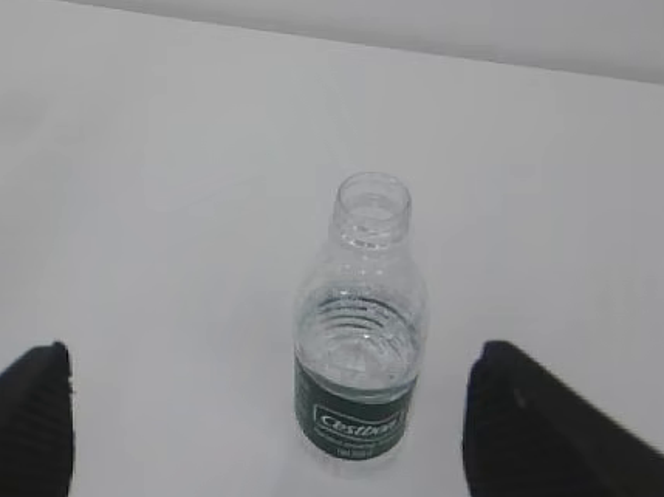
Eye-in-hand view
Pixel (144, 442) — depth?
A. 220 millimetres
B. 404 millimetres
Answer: B
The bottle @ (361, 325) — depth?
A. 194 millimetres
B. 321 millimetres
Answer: B
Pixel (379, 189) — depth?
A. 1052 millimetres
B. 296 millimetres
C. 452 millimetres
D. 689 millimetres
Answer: B
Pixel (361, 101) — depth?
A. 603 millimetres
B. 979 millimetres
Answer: A
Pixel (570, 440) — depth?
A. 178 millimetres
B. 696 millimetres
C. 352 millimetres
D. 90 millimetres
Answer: D
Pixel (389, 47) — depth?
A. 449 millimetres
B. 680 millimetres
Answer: B
